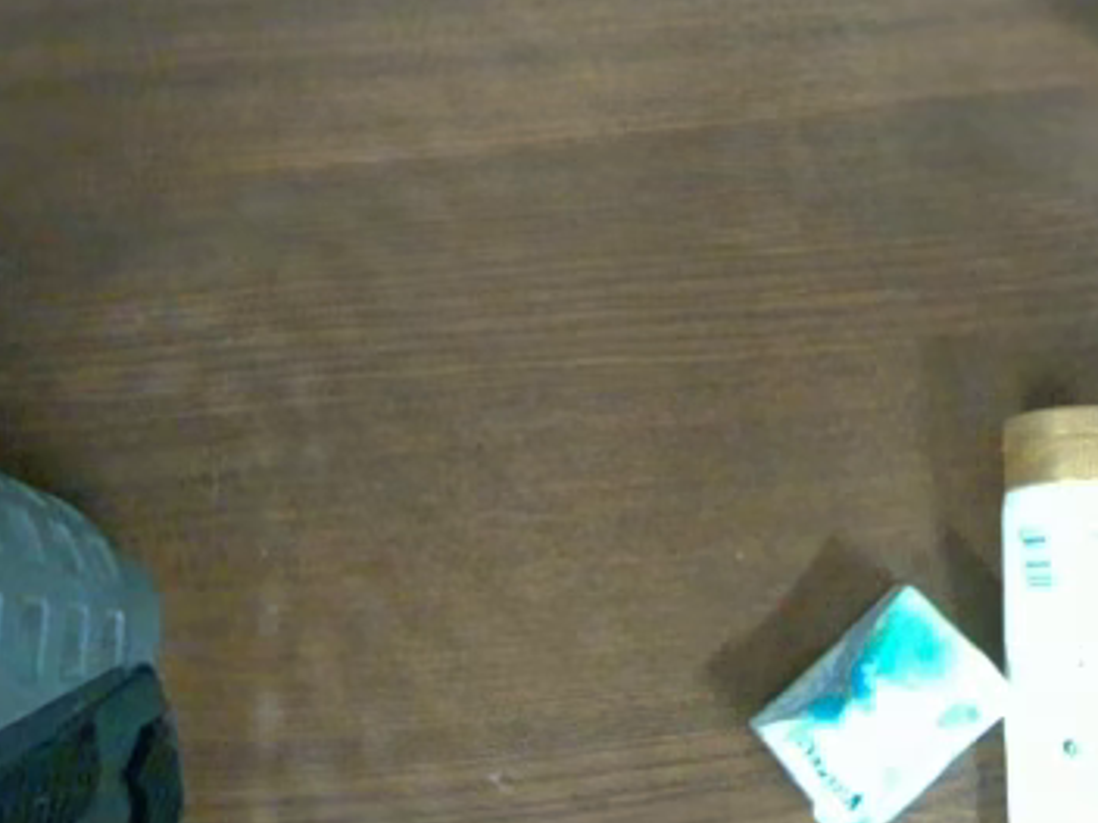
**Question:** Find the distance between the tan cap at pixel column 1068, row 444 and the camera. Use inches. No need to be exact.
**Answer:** 14 inches

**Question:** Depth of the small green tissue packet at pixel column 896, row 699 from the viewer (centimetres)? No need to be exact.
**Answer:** 33 centimetres

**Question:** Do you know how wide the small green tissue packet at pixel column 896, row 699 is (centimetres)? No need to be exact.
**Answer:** 5 centimetres

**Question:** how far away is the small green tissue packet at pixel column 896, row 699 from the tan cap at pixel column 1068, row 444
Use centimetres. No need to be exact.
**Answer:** 11 centimetres

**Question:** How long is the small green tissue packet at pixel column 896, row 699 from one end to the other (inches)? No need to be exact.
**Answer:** 3 inches

